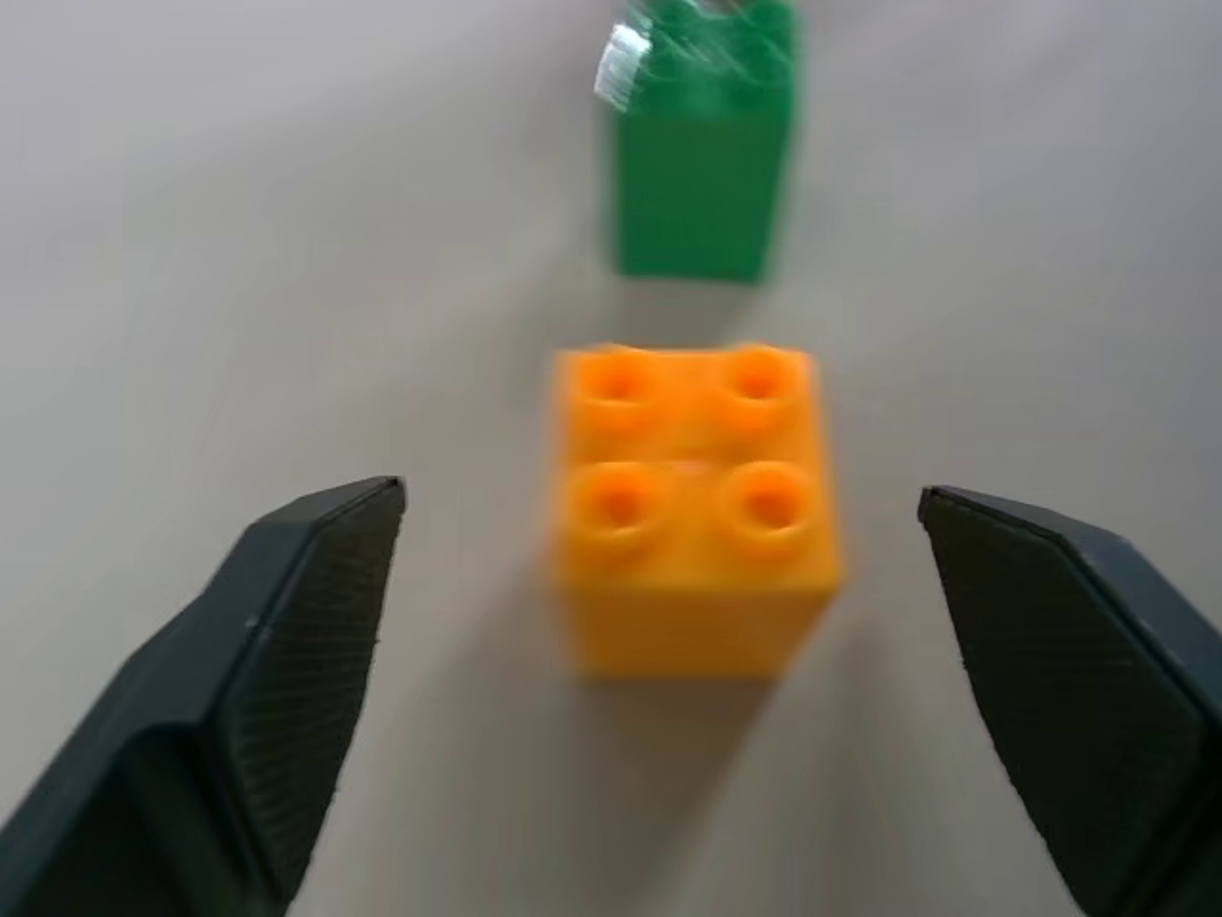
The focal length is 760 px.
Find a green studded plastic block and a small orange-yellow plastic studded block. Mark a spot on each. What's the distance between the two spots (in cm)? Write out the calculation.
Green studded plastic block: at (701, 153), depth ≈ 13.6 cm
Small orange-yellow plastic studded block: at (692, 509), depth ≈ 9.4 cm
Offset across the image ≈ 6.2 cm
Depth offset = 13.6 - 9.4 = 4.2 cm
Straight-line distance = sqrt(offset across the image^2 + depth offset^2) = sqrt(6.2^2 + 4.2^2) = 7.5 cm
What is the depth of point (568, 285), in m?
0.160
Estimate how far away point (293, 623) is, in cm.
6.6
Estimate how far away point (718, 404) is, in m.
0.100
